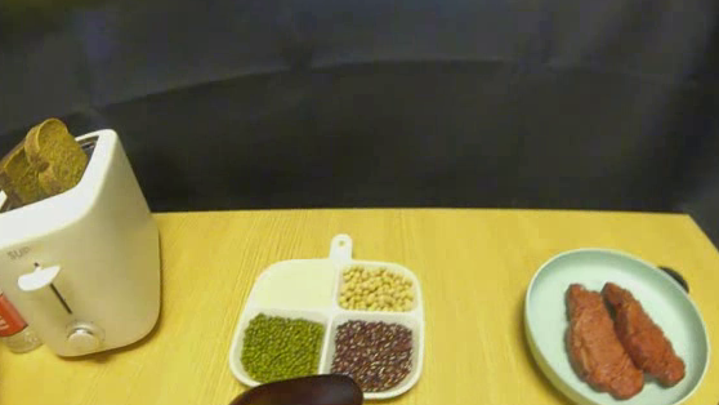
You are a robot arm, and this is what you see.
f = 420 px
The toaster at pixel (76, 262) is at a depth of 25.0 cm.
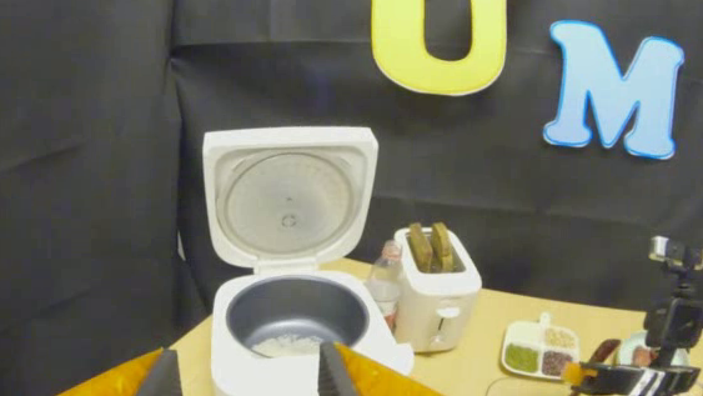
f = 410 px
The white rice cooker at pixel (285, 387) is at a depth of 42.9 cm.
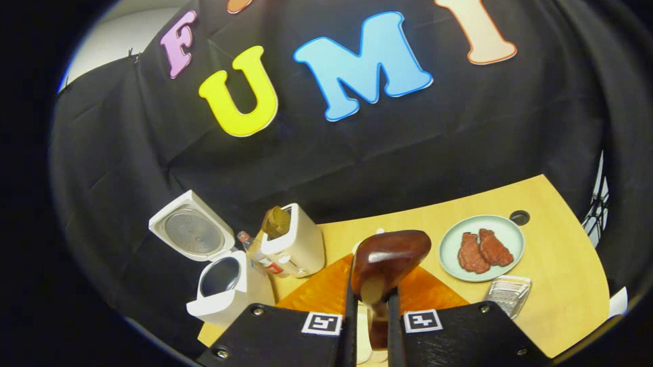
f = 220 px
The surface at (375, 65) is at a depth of 48.8 cm.
